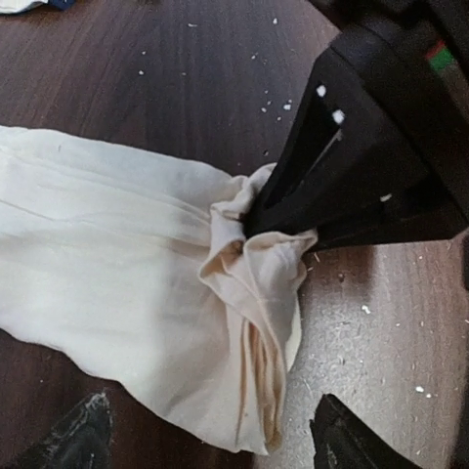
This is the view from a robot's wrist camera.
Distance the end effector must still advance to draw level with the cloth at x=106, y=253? Around 5 centimetres
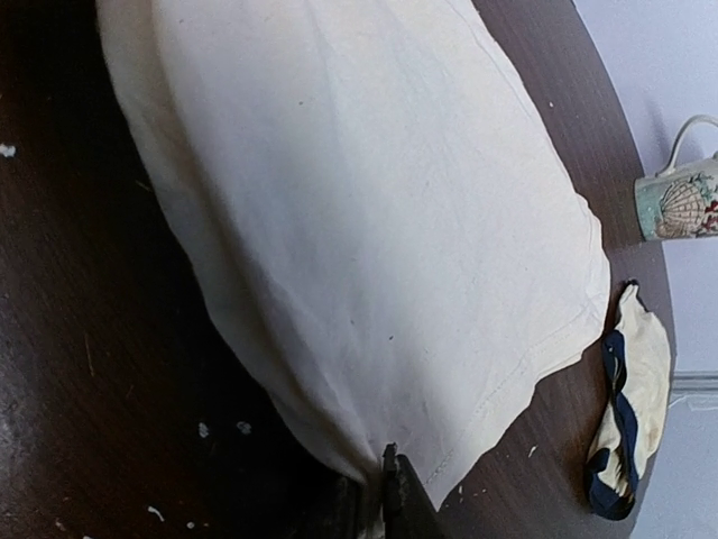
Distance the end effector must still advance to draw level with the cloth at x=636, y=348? Around 14 centimetres
